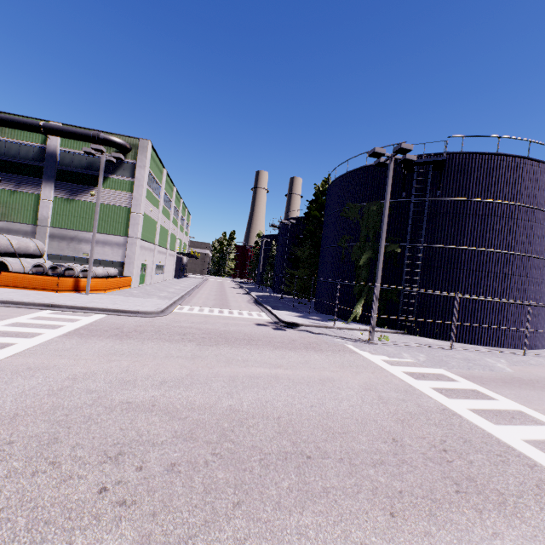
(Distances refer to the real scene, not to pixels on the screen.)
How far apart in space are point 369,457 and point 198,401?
3.75m

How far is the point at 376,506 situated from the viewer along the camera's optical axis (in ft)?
12.8

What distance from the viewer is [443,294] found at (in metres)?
17.6

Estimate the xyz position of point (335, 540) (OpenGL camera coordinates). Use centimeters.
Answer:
(77, -326, -331)

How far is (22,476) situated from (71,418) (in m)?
1.46

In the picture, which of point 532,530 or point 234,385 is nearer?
point 532,530

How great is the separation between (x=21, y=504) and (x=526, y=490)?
24.6 feet

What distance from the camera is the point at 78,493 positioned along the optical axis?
11.7 ft

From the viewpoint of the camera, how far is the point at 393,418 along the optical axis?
259 inches

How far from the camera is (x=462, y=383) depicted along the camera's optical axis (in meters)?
9.79

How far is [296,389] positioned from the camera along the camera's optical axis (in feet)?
25.0

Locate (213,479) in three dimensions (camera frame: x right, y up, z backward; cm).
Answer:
(-88, -307, -405)

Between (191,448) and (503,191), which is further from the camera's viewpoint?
(503,191)

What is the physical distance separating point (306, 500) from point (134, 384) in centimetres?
492

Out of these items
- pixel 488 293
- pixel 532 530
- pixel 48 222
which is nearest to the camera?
pixel 532 530

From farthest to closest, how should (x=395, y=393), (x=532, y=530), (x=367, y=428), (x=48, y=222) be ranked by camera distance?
(x=48, y=222), (x=395, y=393), (x=367, y=428), (x=532, y=530)

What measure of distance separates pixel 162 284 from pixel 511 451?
36621mm

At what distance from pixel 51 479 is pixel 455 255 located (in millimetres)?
20601

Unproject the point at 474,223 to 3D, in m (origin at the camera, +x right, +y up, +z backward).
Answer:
(12.87, 3.12, -17.34)

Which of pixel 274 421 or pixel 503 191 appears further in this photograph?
pixel 503 191

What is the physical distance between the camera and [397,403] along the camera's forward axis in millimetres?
7480

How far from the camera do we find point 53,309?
1398 cm

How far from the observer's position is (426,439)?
5.80 m
